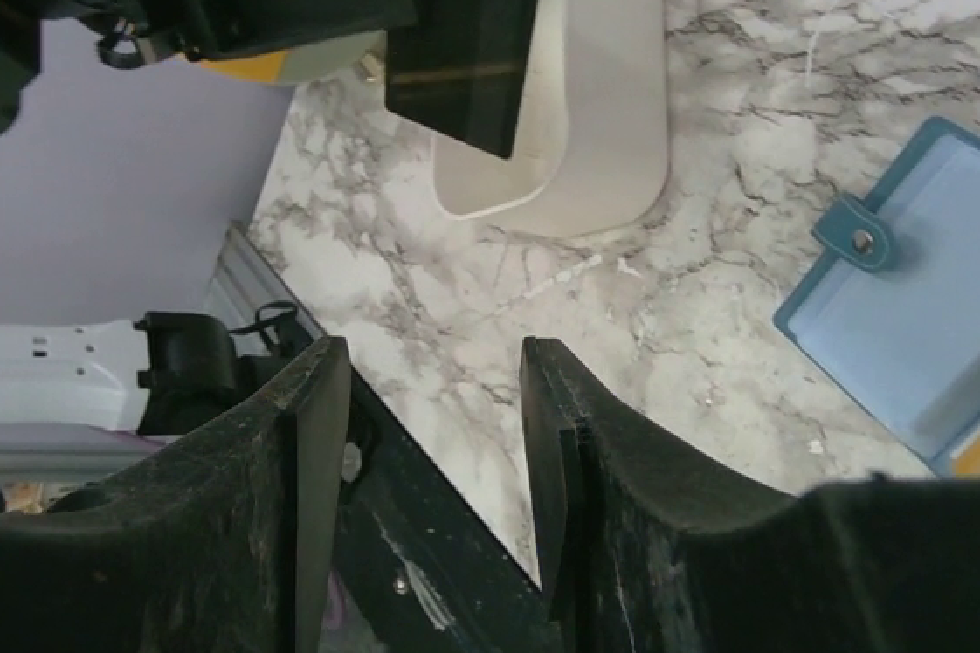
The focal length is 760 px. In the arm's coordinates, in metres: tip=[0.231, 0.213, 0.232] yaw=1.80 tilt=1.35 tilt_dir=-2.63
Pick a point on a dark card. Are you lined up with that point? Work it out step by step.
Dark card: at (470, 7)
Spot straight below the gripper: (888, 421)
Offset right in the picture ~ -0.032 m
Offset up in the picture ~ 0.115 m
Picture right, in the arm's axes = (cos(yaw), sin(yaw)) = (cos(1.80), sin(1.80)) = (-0.227, 0.974)
Picture up, in the arm's axes = (-sin(yaw), cos(yaw)) = (-0.974, -0.227)
Move = offset right * picture right + offset up * picture up = -0.032 * (-0.227, 0.974) + 0.115 * (-0.974, -0.227) = (-0.105, -0.057) m
New position = tip + move = (0.231, 0.213) + (-0.105, -0.057) = (0.126, 0.156) m
Length of the move = sqrt((-0.105)**2 + (-0.057)**2) = 0.119 m
Lined up (within 0.02 m)? 0.119 >= 0.02, so no
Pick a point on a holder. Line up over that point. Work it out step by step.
Holder: at (975, 268)
Spot straight below the gripper: (888, 421)
Offset right in the picture ~ 0.039 m
Offset up in the picture ~ 0.047 m
Picture right, in the arm's axes = (cos(yaw), sin(yaw)) = (cos(1.80), sin(1.80)) = (-0.227, 0.974)
Picture up, in the arm's axes = (-sin(yaw), cos(yaw)) = (-0.974, -0.227)
Move = offset right * picture right + offset up * picture up = 0.039 * (-0.227, 0.974) + 0.047 * (-0.974, -0.227) = (-0.055, 0.027) m
New position = tip + move = (0.231, 0.213) + (-0.055, 0.027) = (0.176, 0.240) m
Length of the move = sqrt((-0.055)**2 + 0.027**2) = 0.061 m
Already lined up (within 0.02 m)? 0.061 >= 0.02, so no
